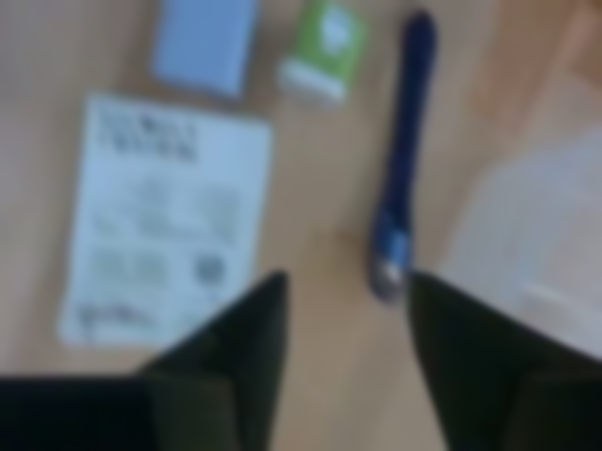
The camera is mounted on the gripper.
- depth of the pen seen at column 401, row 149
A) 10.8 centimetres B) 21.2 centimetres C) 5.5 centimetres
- B) 21.2 centimetres
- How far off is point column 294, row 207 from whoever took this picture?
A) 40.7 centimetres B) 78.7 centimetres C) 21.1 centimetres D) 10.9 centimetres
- C) 21.1 centimetres
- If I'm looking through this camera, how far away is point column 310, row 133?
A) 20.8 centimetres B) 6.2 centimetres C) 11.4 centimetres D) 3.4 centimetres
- A) 20.8 centimetres
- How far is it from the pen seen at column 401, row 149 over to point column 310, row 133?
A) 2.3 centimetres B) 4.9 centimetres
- B) 4.9 centimetres
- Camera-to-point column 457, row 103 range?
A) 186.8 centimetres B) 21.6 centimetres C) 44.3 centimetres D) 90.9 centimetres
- B) 21.6 centimetres
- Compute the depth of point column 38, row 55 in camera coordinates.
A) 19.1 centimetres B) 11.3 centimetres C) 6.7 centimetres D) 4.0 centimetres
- A) 19.1 centimetres
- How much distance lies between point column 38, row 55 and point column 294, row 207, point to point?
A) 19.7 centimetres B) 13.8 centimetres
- B) 13.8 centimetres
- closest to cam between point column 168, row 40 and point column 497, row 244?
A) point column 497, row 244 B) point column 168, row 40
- B) point column 168, row 40
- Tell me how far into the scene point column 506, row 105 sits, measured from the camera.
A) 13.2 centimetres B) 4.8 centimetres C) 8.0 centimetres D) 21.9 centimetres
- D) 21.9 centimetres
